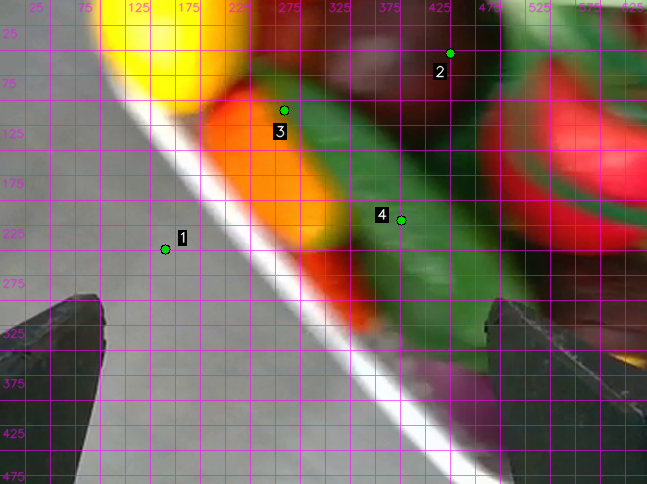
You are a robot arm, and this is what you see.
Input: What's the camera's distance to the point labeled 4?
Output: 25.8 cm
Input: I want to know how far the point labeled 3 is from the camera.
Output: 28.2 cm
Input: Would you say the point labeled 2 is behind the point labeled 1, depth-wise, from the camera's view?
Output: no
